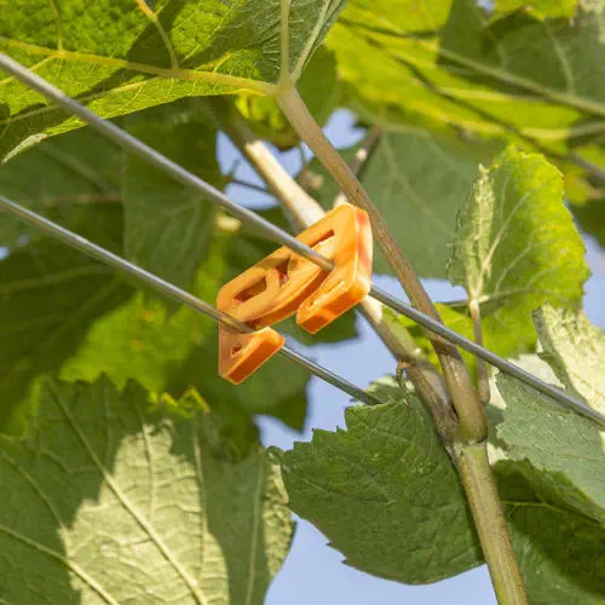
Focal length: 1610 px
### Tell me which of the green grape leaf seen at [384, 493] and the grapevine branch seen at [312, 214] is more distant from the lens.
The grapevine branch

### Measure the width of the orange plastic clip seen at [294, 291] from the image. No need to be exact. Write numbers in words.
Nineteen millimetres

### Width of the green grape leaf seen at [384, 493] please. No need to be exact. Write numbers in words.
Forty-six millimetres

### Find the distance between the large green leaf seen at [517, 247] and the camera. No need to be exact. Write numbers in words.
Four hundred eleven millimetres

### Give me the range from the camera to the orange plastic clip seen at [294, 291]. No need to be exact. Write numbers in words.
Three hundred thirty-eight millimetres

